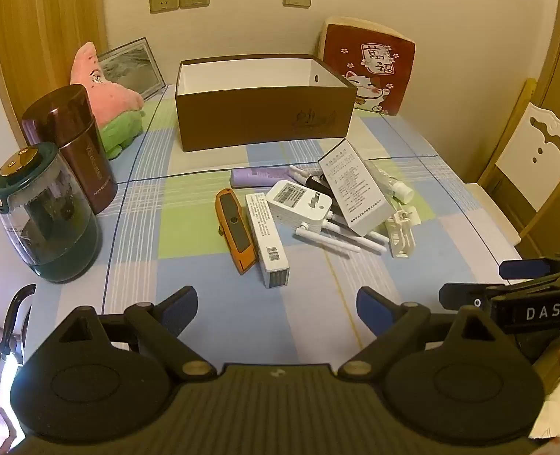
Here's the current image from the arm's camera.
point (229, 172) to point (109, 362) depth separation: 403 millimeters
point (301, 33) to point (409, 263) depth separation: 331 millimeters
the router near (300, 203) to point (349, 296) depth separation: 54 millimeters
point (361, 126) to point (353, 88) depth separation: 135 millimeters
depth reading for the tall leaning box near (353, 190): 350 millimeters
